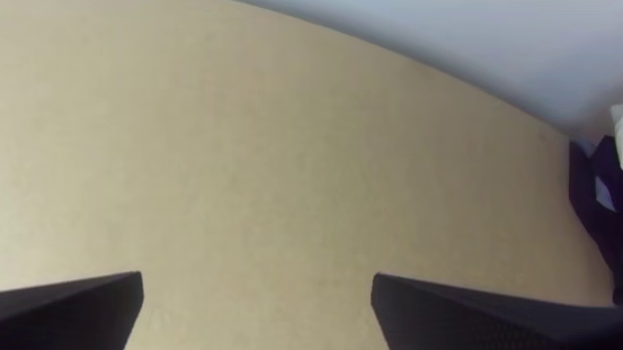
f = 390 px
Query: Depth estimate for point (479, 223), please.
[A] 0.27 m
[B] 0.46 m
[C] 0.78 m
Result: B
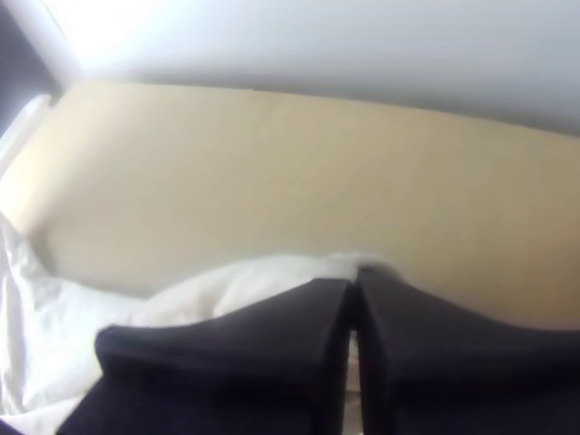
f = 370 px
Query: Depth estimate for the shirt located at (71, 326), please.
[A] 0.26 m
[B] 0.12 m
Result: A
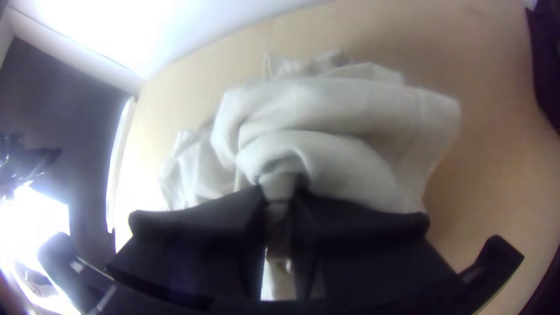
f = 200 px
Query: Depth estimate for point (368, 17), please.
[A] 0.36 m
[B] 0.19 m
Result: B
